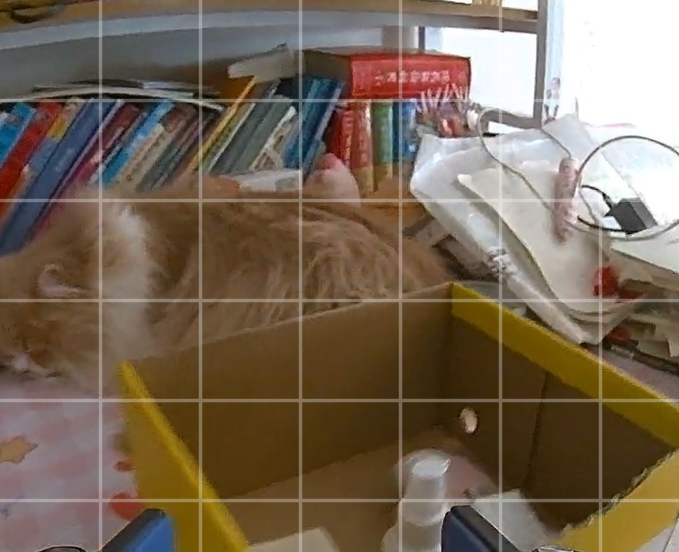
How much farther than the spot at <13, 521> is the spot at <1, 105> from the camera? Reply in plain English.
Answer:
Close to 24.1 centimetres.
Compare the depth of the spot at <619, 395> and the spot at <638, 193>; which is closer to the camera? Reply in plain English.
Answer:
The nearer one is the spot at <619, 395>.
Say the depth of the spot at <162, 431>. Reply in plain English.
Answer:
It's roughly 28.1 centimetres from the lens.
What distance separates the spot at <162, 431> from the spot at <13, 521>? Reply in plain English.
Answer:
18.5 centimetres
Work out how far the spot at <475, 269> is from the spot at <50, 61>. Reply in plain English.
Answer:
Straight line: 57.8 centimetres.
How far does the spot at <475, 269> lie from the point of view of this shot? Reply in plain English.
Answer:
68.5 centimetres.
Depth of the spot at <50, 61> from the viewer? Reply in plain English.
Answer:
Estimated at 75.8 centimetres.
